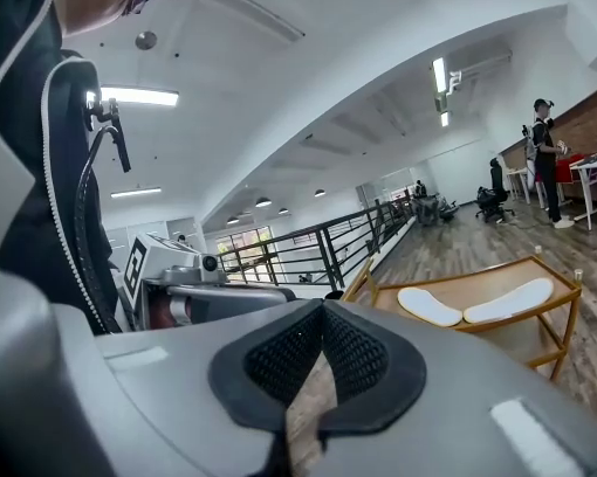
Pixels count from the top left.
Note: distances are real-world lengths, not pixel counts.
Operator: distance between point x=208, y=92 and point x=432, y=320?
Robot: approx 3677 millimeters
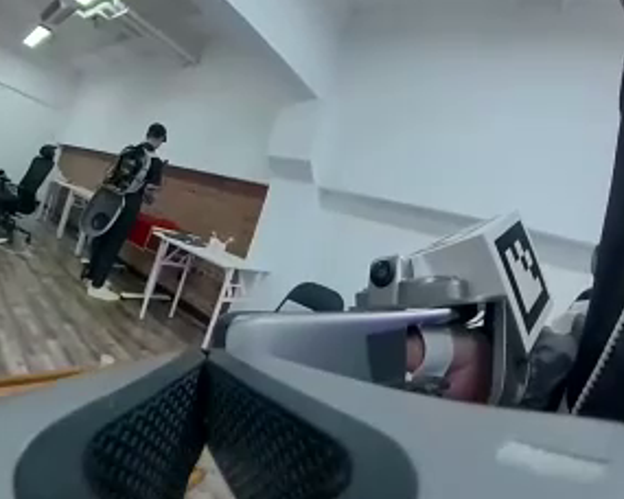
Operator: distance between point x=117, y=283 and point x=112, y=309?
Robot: approx 683 millimeters
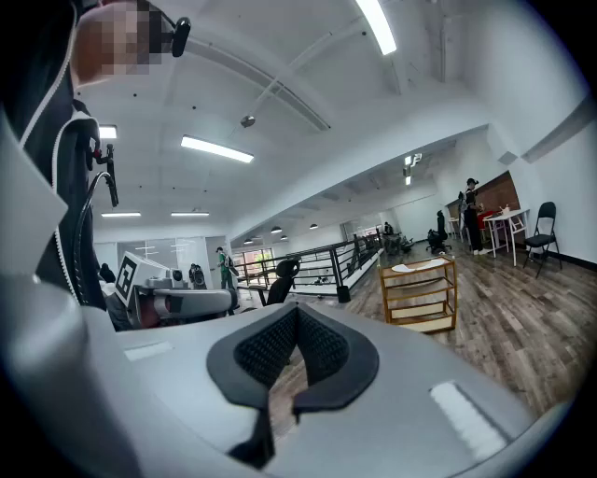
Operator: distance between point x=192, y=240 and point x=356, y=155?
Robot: approx 5777 millimeters
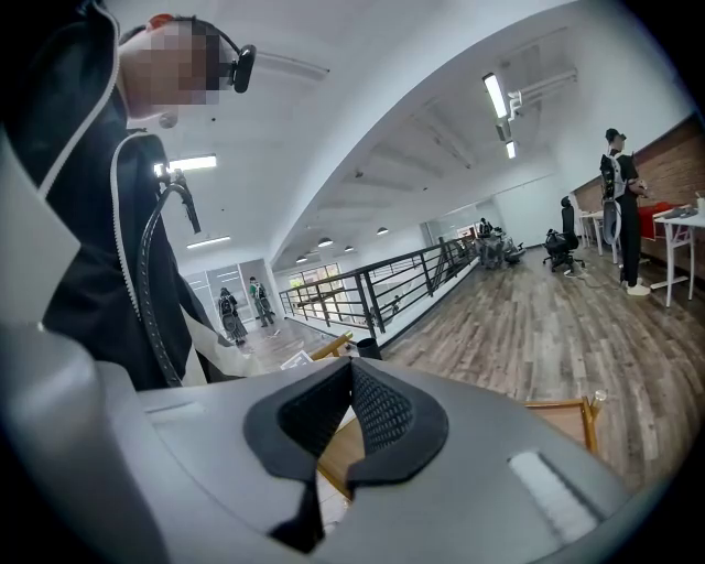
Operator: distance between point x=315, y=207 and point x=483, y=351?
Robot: approx 2810 millimeters
